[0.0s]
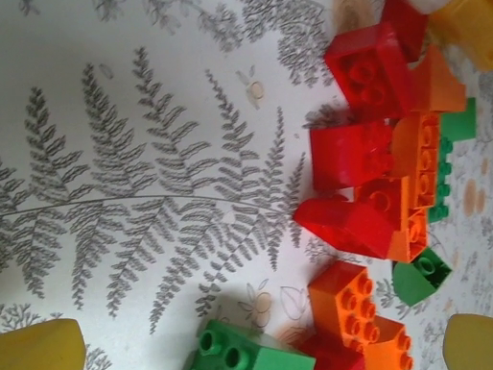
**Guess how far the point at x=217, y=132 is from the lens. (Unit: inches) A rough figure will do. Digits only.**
6

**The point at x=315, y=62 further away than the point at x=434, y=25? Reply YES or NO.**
NO

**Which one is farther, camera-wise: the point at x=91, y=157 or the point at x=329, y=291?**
point at x=329, y=291

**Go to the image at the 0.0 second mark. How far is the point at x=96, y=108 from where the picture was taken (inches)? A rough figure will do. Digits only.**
5

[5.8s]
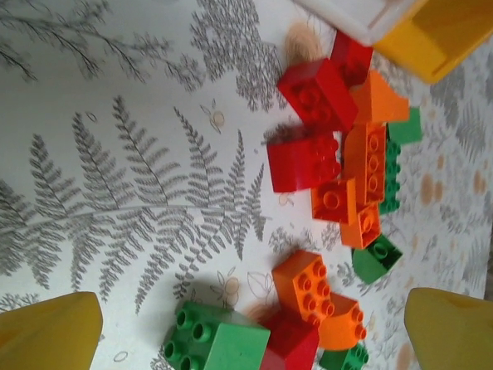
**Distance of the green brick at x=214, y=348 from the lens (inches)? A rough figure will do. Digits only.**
6

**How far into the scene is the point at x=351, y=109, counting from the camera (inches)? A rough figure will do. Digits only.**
8

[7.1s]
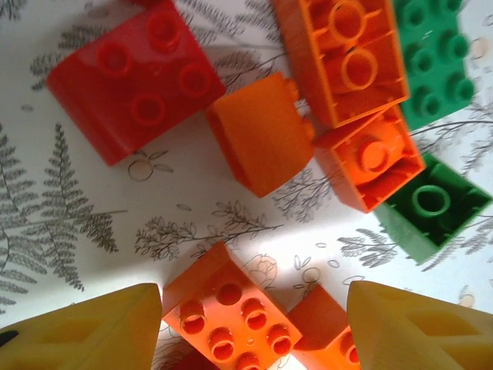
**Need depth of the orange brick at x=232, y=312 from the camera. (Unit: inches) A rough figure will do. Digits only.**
4

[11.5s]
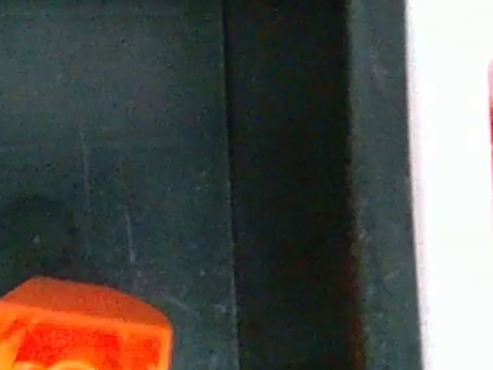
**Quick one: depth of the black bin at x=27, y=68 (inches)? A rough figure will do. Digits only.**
6

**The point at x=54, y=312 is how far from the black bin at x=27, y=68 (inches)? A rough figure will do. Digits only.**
3

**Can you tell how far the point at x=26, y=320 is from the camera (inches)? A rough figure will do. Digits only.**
5

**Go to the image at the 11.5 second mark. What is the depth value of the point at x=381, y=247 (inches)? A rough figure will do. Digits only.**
4

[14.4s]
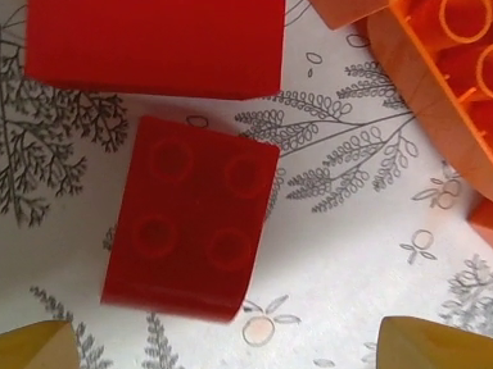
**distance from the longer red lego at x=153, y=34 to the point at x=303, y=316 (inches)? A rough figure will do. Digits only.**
3

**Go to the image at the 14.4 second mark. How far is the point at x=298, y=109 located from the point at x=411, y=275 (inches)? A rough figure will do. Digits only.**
2

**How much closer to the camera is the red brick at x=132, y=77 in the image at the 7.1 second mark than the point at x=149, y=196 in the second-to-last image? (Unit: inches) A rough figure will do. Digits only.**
3

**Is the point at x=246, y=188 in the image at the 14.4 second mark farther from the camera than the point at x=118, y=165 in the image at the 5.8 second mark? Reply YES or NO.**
NO

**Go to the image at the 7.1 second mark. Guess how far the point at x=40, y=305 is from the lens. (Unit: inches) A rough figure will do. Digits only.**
4

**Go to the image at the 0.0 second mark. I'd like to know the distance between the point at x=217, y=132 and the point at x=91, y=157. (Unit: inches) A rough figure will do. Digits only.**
2

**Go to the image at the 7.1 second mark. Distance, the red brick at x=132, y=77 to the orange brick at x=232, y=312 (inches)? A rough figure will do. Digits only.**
3

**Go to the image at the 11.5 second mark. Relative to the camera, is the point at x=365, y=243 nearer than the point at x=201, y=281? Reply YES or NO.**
YES

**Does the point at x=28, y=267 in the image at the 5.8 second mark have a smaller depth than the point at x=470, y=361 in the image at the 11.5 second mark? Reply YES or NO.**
NO

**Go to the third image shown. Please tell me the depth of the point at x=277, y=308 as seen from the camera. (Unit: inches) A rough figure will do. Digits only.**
5

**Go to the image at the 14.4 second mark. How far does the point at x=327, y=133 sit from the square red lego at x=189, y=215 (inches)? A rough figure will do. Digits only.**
2

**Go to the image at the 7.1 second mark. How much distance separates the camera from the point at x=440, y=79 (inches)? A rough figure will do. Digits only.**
4

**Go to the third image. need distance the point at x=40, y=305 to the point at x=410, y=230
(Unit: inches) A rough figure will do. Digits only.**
6

